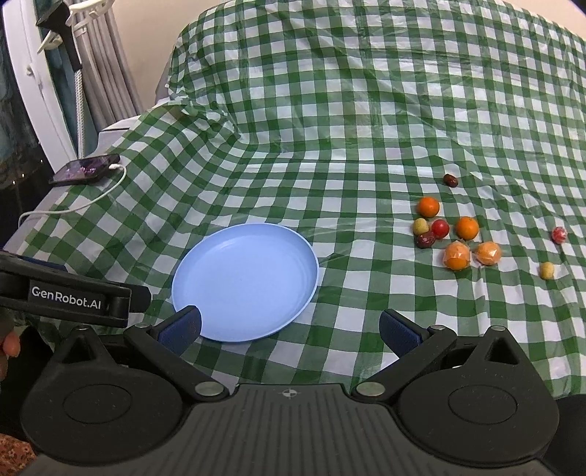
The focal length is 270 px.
- Which has more distance from the camera: the red tomato at (440, 228) or the dark date at (450, 180)?
- The dark date
- How distant is the red tomato at (440, 228) from the spot at (374, 130)?
- ~12.0 inches
- Measure the dark date at (450, 180) to the spot at (92, 109), straight line.
- ~42.2 inches
- does the camera sit more than 30 inches from the spot at (449, 57)
Yes or no?
- No
- Camera-to-spot at (374, 130) range?
- ~22.0 inches
- How far back from the lens is the spot at (92, 109)?
- ~26.4 inches
- What's the camera's distance to the spot at (349, 181)?
- ~19.9 inches
